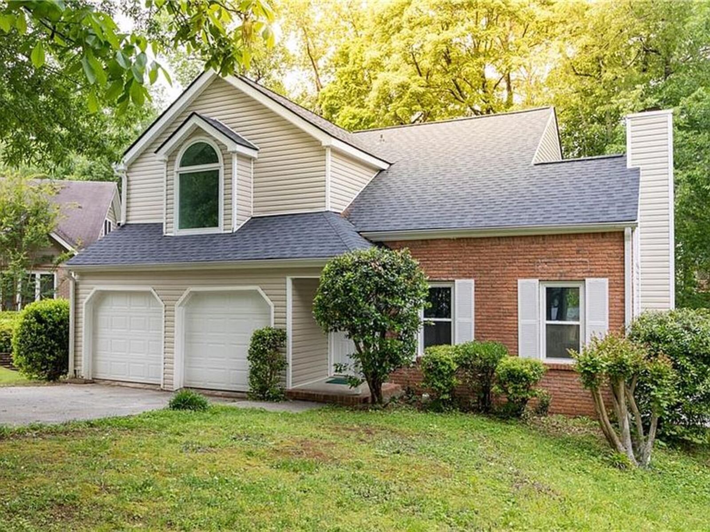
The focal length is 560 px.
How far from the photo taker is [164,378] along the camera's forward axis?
1252 centimetres

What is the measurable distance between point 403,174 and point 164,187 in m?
5.86

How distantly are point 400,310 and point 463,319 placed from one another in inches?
81.8

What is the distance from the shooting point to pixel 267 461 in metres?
6.52

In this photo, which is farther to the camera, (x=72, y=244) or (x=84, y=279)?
(x=72, y=244)

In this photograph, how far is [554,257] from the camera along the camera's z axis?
10.7 meters

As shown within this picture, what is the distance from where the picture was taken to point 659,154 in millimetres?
11953

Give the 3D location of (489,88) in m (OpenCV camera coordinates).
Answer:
(6.32, -8.36, 26.41)

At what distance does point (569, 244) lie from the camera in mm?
10578

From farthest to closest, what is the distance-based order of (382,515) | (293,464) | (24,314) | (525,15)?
(525,15) → (24,314) → (293,464) → (382,515)

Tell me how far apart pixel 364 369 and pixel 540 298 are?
3710mm

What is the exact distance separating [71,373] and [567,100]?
64.2 feet

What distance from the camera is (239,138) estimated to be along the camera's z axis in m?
12.6

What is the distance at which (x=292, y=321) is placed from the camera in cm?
1129

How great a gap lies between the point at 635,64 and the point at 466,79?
24.0 ft

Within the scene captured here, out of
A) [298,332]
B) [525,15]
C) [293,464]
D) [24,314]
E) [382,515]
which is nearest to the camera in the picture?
[382,515]

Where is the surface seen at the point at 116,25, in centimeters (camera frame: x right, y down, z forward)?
(-131, -132, 309)

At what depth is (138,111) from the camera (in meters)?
11.7

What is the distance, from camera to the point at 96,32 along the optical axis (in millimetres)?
2926

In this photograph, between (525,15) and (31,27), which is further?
(525,15)

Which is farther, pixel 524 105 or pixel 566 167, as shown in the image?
pixel 524 105

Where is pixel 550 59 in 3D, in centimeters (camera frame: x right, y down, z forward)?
(790, -833, 2269)

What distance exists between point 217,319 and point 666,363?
8.58m
